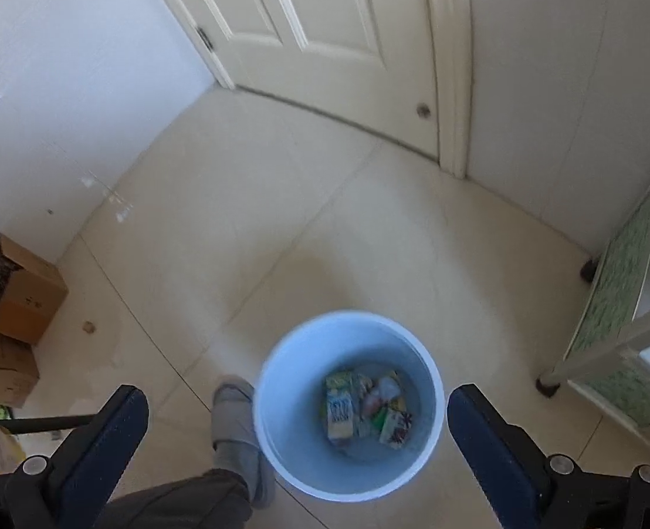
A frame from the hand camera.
the point at (45, 245) depth (from camera)	105.5 centimetres.
the point at (396, 107) depth (from camera)	82.7 centimetres.
the point at (350, 333) depth (from camera)	54.1 centimetres.
the point at (132, 62) depth (from camera)	98.9 centimetres.
